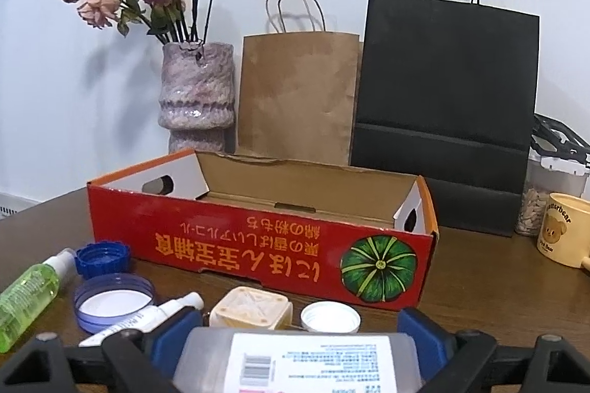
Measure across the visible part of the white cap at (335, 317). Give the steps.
Physical span ~ 4.2 cm
Opposite edges: (300, 316), (360, 318)
Span in the image = sqrt((360 - 300)**2 + (318 - 316)**2) = 60 px
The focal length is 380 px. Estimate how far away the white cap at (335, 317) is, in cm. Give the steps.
Distance from the camera = focal length * physical span / span in the image = 380 * 4.2 / 60 = 26.6 cm
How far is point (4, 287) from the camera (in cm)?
26.7
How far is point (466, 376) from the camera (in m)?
0.070
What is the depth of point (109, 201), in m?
0.332
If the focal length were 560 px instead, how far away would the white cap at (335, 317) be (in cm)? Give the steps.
Distance from the camera = focal length * physical span / span in the image = 560 * 4.2 / 60 = 39.2 cm
